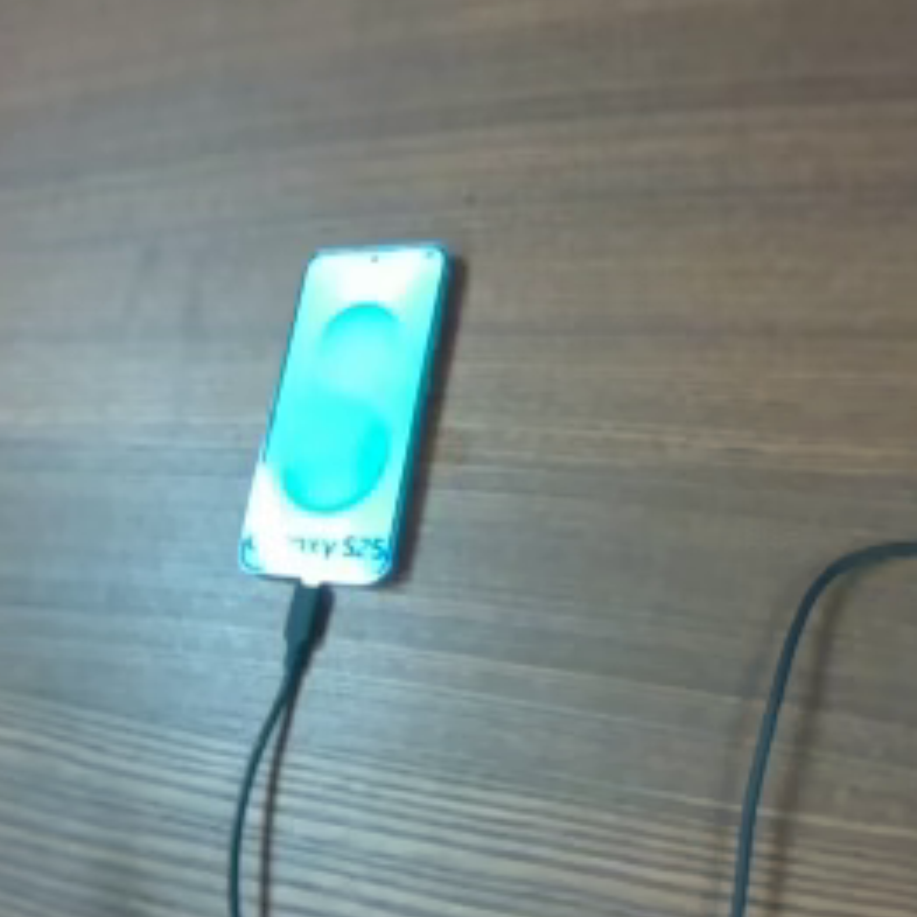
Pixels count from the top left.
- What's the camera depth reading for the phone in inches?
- 17.9 inches
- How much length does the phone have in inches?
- 5.8 inches
